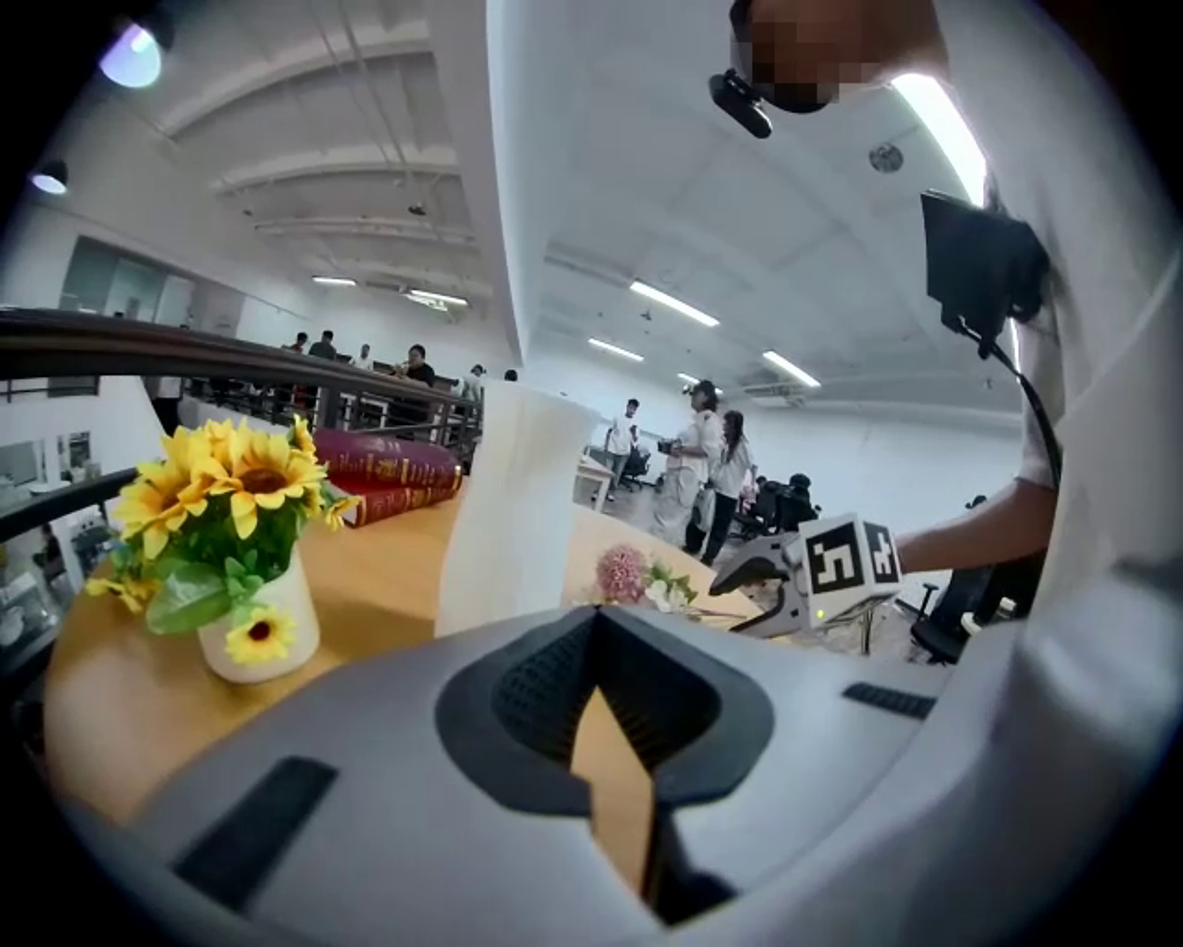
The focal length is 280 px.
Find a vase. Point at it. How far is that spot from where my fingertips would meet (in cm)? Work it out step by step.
Where the fingertips would meet: pixel (612, 600), depth ≈ 11.0 cm
Vase: pixel (514, 520), depth ≈ 15.7 cm
Forward = object depth − fingertip depth = 15.7 − 11.0 = 4.7 cm
Right of the fingertips ≈ -5.4 cm
Down from the fingertips ≈ -2.5 cm
Total distance = √(forward² + right² + down²) = √(4.7² + (-5.4)² + (-2.5)²) = 7.6 cm
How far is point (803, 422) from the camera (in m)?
4.59
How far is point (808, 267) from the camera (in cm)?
228.4
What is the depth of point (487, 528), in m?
0.16
